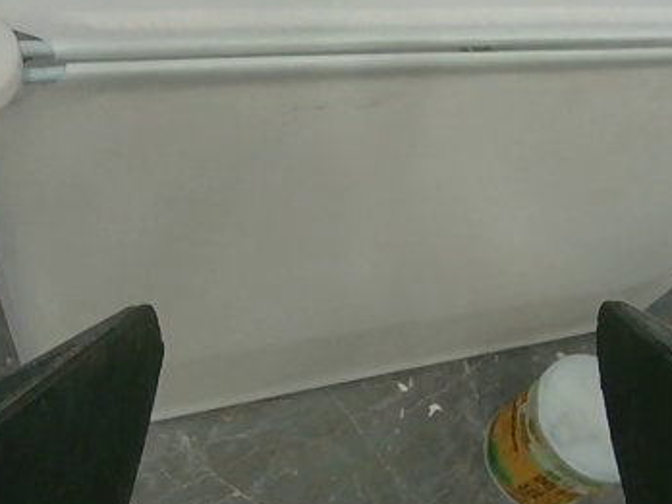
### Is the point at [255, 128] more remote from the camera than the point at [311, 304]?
Nope

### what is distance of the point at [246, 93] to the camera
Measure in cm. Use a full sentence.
Relative to the camera, the point at [246, 93] sits at a depth of 21.8 centimetres.

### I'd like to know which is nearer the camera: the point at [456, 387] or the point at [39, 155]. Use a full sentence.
The point at [456, 387] and the point at [39, 155] differ in depth, and the closer of them is the point at [39, 155].

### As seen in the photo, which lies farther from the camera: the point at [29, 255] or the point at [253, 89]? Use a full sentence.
Comparing how far the point at [29, 255] and the point at [253, 89] are from the camera, the farther is the point at [29, 255].

